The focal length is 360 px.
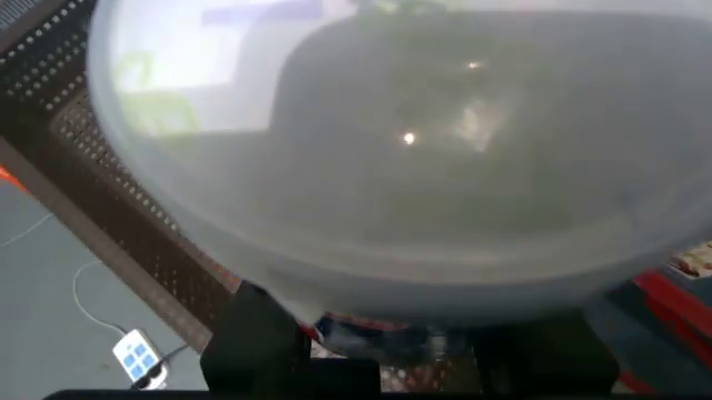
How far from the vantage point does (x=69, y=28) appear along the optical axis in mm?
383

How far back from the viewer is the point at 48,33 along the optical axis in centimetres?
37.6

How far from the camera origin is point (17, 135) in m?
0.345

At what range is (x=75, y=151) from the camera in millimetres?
393

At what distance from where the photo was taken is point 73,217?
0.307m

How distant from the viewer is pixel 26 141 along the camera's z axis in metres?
0.346

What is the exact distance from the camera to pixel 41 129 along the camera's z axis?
382mm

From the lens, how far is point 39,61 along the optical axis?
377 mm

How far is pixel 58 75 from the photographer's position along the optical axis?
391 millimetres
